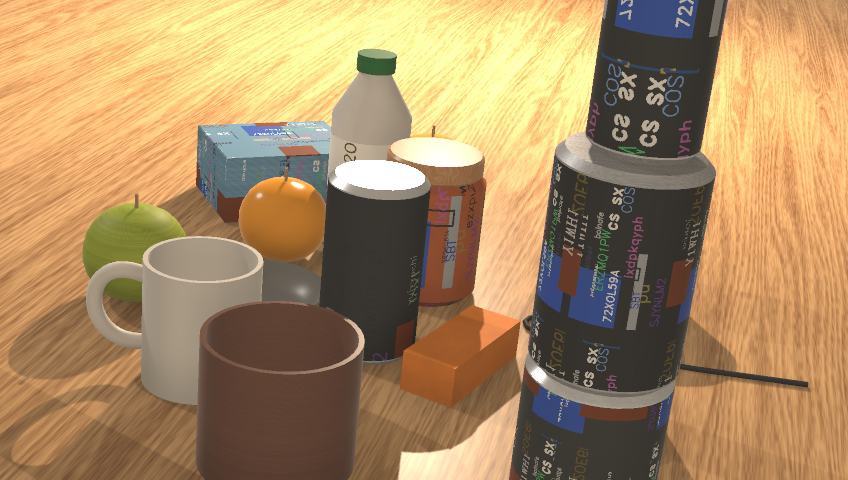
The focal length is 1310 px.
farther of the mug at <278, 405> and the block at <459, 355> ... block
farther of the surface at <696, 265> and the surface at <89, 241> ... surface at <89, 241>
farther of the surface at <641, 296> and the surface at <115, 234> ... surface at <115, 234>
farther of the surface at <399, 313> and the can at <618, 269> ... surface at <399, 313>
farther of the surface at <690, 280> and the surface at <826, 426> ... surface at <826, 426>
